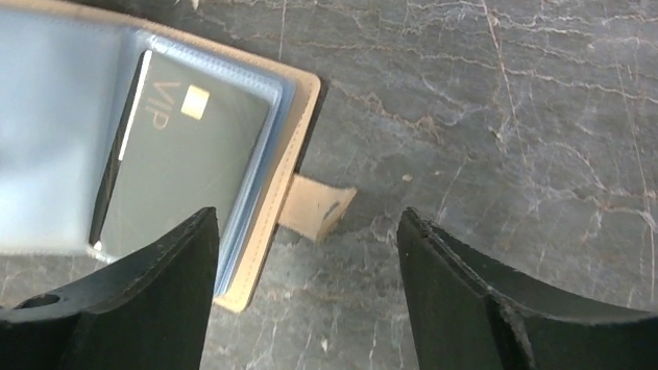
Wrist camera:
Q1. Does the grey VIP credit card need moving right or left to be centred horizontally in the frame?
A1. right

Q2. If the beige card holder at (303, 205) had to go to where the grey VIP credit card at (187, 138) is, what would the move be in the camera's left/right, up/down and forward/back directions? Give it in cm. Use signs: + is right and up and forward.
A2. [-4.7, +2.8, -0.5]

